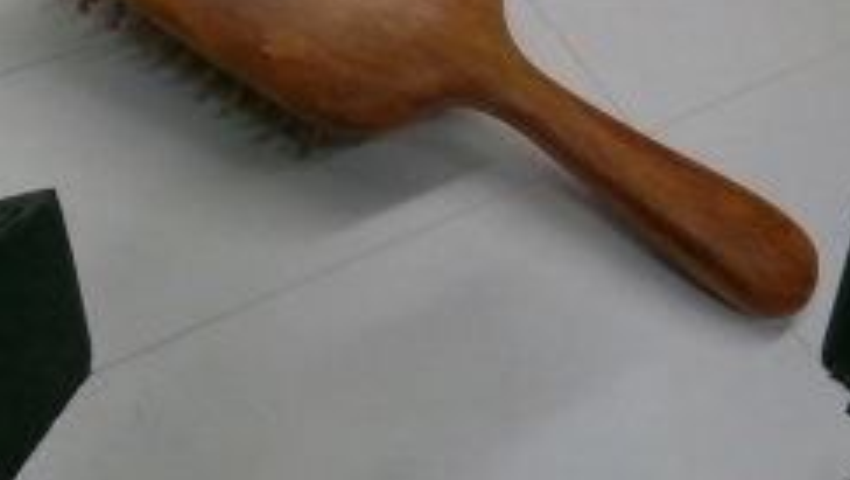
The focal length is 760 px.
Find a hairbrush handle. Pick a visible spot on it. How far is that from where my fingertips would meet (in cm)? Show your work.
Where the fingertips would meet: at (436, 254), depth ~ 10.8 cm
Hairbrush handle: at (718, 229), depth ~ 19.3 cm
Ahead = object depth - fingertip depth = 19.3 - 10.8 = 8.5 cm
Right of the fingertips ~ 7.6 cm
Down from the fingertips ~ -1.0 cm
Straight-line distance = sqrt(ahead**2 + right**2 + down**2) = sqrt(8.5**2 + 7.6**2 + (-1.0)**2) = 11.4 cm
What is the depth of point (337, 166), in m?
0.209
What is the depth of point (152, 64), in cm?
21.6
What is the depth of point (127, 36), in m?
0.219
